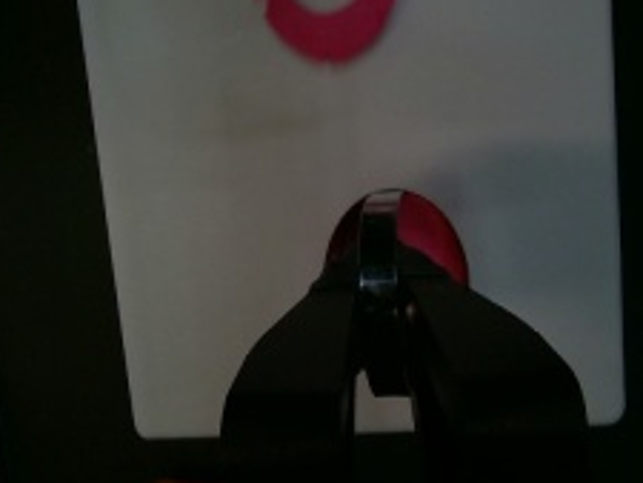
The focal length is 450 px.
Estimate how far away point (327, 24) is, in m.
0.21
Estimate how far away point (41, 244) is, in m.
0.26
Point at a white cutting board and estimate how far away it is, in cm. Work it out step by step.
Position in the image: (230, 158)
Edges: (99, 145), (613, 127)
Apparent span = sqrt((613 - 99)**2 + (145 - 127)**2) = 514 px
True span ~ 25.5 cm
Depth = focal length * true span / apparent span = 450 * 25.5 / 514 = 22.3 cm
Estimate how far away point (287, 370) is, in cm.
8.0
